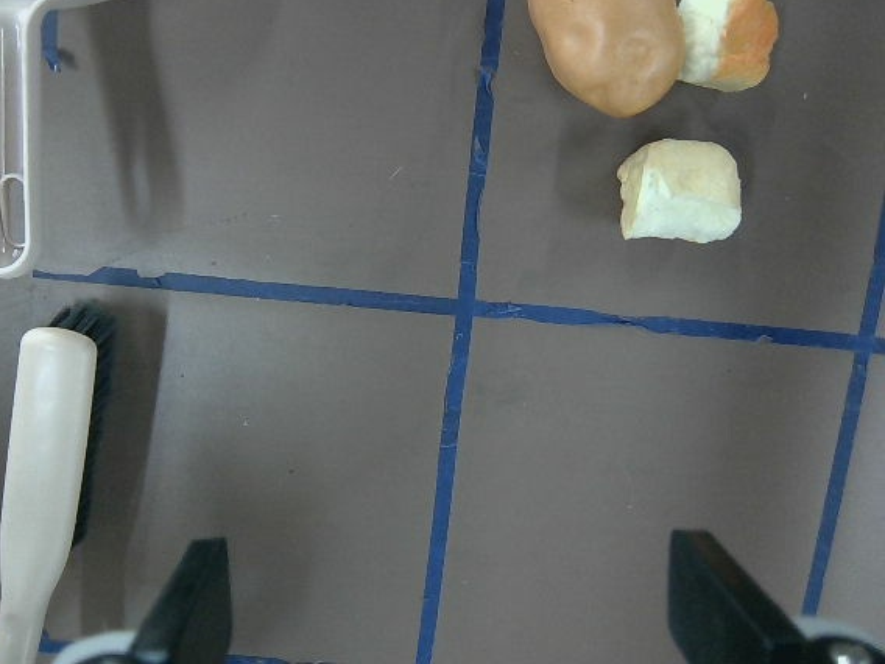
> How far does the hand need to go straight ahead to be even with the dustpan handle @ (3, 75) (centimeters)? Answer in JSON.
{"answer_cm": 19.4}
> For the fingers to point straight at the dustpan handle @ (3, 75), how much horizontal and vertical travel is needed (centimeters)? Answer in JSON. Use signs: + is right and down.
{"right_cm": -19.3, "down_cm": -13.7}
